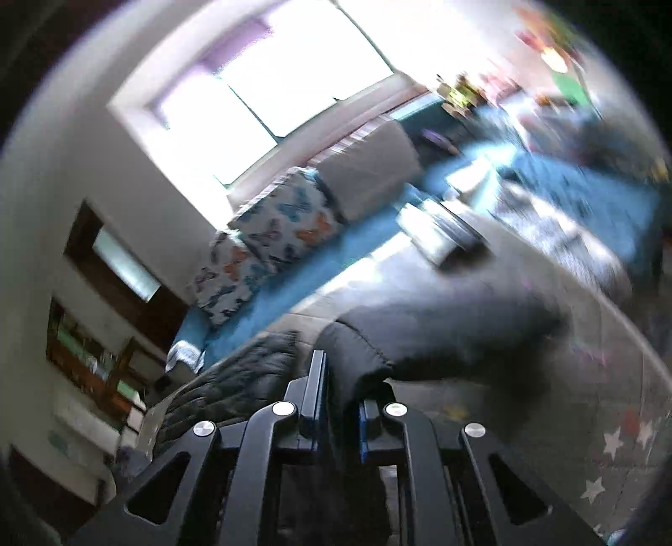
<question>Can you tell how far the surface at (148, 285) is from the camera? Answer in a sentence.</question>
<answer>Relative to the camera, the surface at (148, 285) sits at a depth of 2.05 m.</answer>
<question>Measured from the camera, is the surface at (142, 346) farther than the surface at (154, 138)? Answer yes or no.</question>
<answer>Yes</answer>
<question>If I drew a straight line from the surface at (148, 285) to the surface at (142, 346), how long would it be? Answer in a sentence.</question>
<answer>The estimated distance from the surface at (142, 346) to the surface at (148, 285) is 0.75 m.</answer>
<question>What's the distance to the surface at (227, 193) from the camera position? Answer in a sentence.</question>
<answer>The surface at (227, 193) lies at roughly 2.26 m from the camera.</answer>
